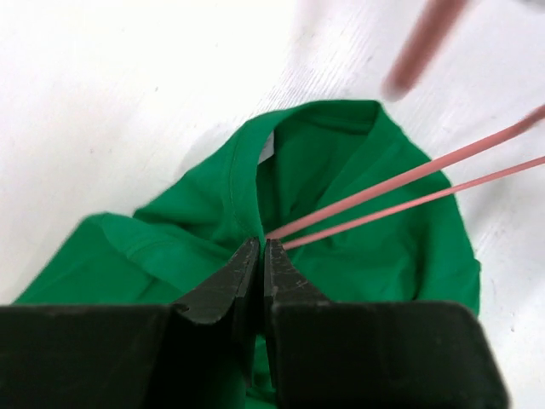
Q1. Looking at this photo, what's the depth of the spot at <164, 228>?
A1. 8.5 in, roughly.

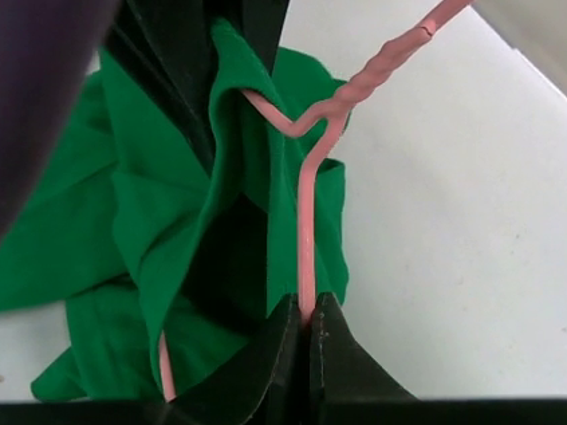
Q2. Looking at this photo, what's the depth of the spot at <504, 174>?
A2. 16.3 in, roughly.

